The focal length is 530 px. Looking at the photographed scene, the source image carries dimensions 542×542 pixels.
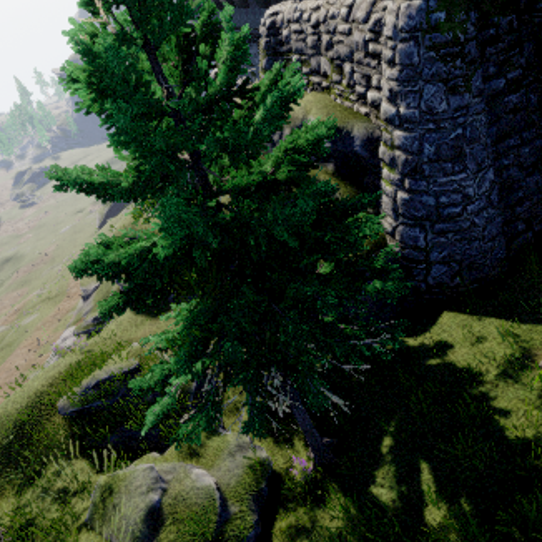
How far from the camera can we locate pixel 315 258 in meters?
8.96

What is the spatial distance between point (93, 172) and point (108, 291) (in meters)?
36.3

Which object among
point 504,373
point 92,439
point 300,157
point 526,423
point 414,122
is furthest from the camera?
point 92,439

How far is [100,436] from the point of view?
15.6 metres

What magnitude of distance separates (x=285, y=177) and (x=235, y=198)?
37.5 inches

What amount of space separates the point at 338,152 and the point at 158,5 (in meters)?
10.3

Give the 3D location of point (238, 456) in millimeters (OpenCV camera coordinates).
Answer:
(-732, 4221, 13381)

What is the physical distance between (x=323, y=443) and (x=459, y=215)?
22.2ft

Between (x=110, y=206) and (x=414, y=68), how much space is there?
6893 centimetres

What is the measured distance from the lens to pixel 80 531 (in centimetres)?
1282

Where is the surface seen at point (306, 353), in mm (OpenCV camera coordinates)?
(609, 1291, 9129)

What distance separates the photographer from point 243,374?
8.80 meters

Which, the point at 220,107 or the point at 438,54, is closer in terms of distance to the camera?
the point at 220,107

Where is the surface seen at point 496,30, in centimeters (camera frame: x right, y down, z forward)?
(621, -663, 1357)

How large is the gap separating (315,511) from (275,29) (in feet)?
56.1

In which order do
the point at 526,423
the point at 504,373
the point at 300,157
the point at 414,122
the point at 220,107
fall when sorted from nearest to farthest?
the point at 220,107
the point at 300,157
the point at 526,423
the point at 504,373
the point at 414,122

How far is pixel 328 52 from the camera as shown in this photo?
1724 centimetres

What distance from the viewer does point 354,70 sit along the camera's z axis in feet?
52.1

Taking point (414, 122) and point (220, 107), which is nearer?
point (220, 107)

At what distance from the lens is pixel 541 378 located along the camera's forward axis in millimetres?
11396

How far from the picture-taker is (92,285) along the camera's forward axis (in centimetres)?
4709

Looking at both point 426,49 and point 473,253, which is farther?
point 473,253

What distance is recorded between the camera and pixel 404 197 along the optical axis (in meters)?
14.5
